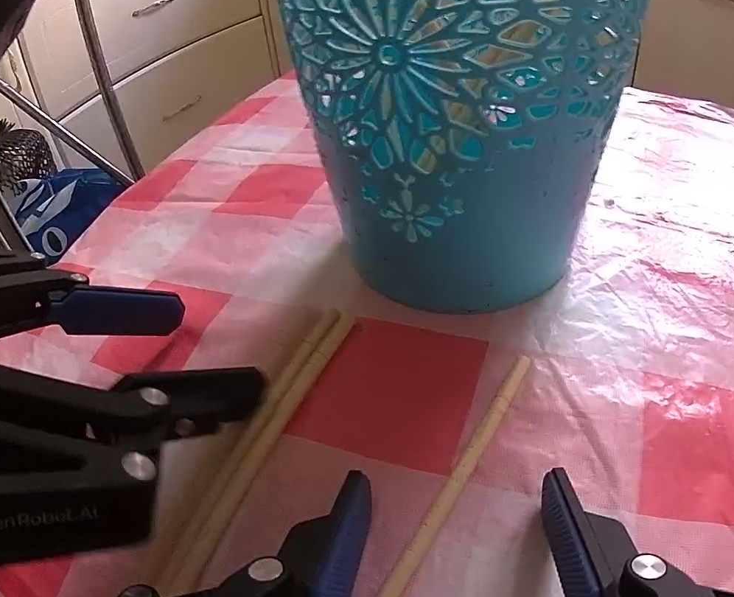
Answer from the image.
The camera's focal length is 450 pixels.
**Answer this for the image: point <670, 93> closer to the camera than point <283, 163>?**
no

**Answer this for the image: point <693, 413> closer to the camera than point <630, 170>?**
yes

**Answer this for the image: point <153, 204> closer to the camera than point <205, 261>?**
no

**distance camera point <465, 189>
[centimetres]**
13.1 cm

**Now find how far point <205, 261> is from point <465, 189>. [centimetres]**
14.7 cm

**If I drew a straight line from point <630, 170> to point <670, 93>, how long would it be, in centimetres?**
92.2 cm

